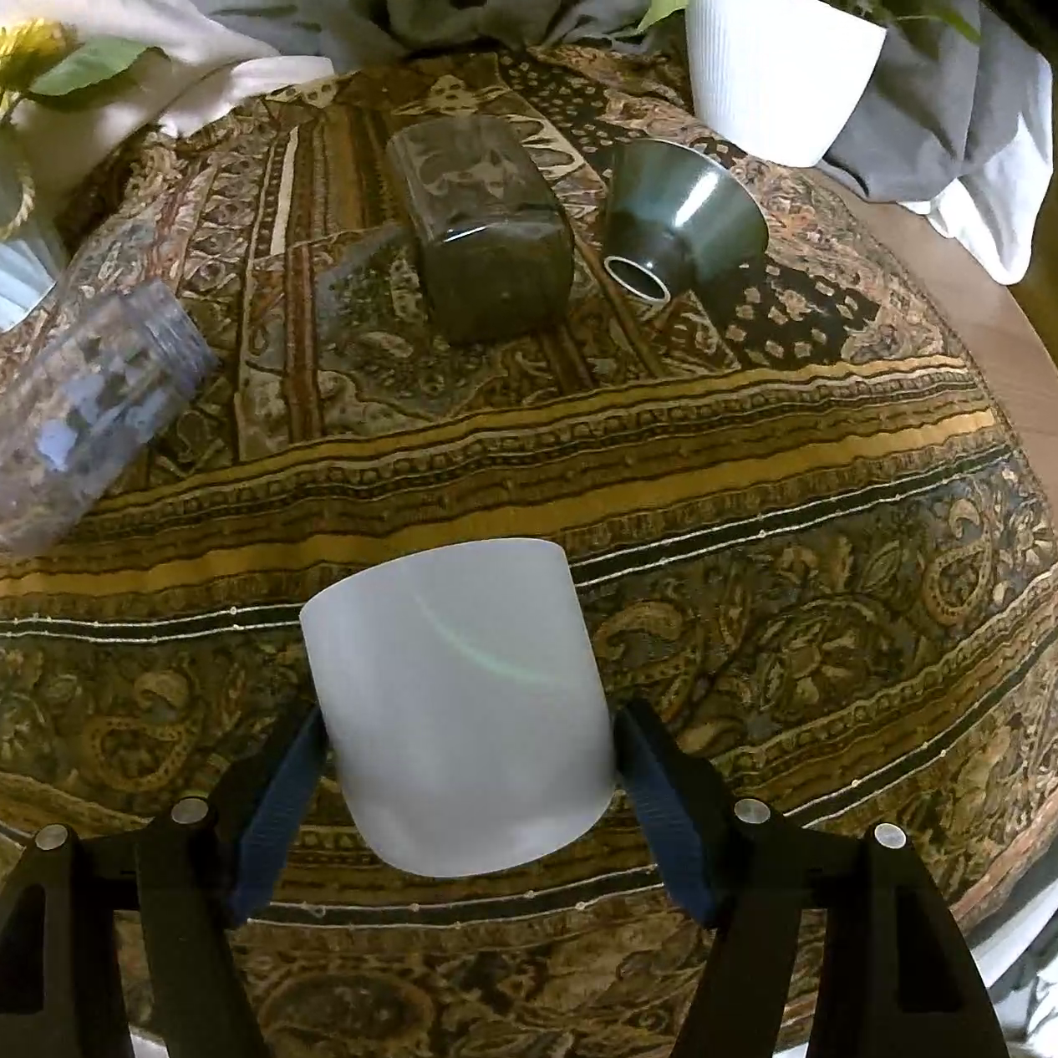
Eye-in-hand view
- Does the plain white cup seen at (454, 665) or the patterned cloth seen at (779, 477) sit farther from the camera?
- the patterned cloth
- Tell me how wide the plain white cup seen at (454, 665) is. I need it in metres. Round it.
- My estimate is 0.06 m.
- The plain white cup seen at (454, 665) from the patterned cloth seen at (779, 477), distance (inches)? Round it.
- Best guess: 6 in.
